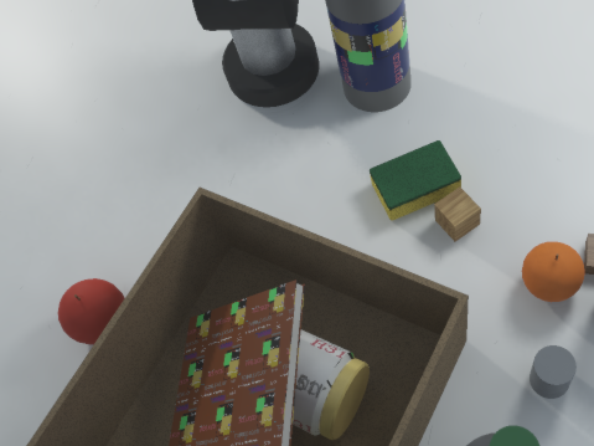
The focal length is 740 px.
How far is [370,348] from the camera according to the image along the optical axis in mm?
786

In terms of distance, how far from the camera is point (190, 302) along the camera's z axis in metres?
0.84

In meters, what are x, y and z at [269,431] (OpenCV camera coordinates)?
(-0.023, 0.177, 0.630)

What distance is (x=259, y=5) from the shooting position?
837 mm

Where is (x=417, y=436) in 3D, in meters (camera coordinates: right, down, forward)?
(0.115, 0.204, 0.700)

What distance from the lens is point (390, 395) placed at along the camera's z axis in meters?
0.76

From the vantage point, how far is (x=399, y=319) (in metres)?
0.80

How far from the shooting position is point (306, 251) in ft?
2.51

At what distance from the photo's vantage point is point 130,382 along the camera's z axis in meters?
0.79

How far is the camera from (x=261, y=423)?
2.109 feet

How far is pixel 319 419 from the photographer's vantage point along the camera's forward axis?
69.3 cm

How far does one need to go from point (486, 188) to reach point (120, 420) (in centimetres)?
48.1

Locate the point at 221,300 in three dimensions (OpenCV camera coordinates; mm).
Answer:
(-85, 87, 847)
